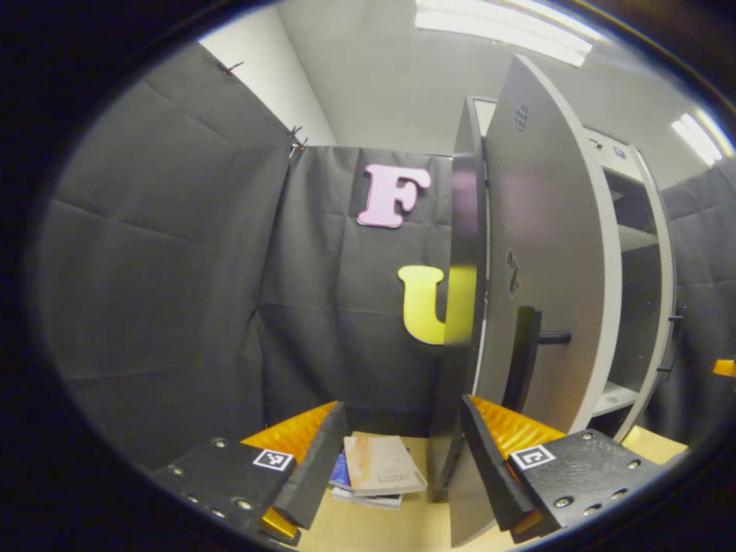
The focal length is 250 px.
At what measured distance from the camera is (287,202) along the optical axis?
3.021 ft

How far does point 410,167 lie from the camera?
103.4cm

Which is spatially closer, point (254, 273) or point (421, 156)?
point (254, 273)

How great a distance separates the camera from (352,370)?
822mm

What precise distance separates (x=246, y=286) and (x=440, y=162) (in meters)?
1.054

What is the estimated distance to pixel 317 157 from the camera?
101.0cm

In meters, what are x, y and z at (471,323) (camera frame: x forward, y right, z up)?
(0.346, 0.158, -0.083)

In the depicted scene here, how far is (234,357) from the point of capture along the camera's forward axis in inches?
25.35

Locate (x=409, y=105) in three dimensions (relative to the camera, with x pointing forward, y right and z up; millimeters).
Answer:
(1768, 328, 1840)

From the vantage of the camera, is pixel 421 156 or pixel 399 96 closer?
pixel 421 156

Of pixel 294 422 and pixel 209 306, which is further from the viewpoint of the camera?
pixel 209 306

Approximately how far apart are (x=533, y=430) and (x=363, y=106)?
2689 millimetres

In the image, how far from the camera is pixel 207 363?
545 mm

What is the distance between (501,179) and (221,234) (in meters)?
0.743

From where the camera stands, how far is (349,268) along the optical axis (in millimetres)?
910

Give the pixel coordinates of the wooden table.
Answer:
(395,529)

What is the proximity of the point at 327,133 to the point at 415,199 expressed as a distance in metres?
1.862

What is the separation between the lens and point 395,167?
102.6 cm
